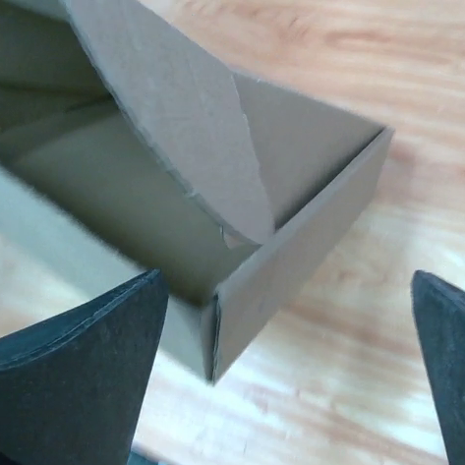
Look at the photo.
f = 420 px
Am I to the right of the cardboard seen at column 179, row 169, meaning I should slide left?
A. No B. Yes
B.

